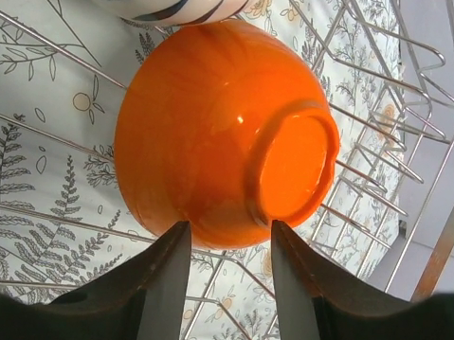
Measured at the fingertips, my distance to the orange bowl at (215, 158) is 3 centimetres.
